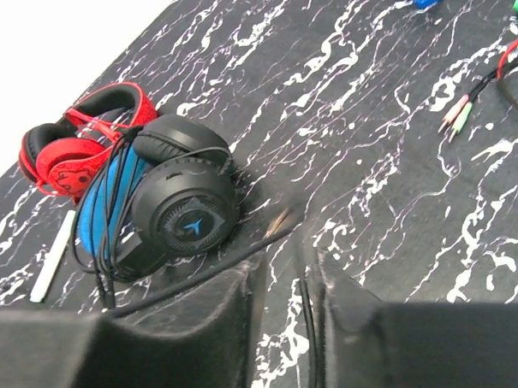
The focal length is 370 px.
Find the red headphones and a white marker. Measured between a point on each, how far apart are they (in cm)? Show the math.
Red headphones: at (62, 158), depth ~ 45.0 cm
White marker: at (44, 279), depth ~ 46.8 cm
Gap in the image plane ~ 15.6 cm
Depth gap = 46.8 - 45.0 = 1.8 cm
Distance = sqrt(gap in the image plane**2 + depth gap**2) = sqrt(15.6**2 + 1.8**2) = 15.7 cm
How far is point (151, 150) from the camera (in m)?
0.360
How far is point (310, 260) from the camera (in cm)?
35.1
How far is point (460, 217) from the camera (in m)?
0.318
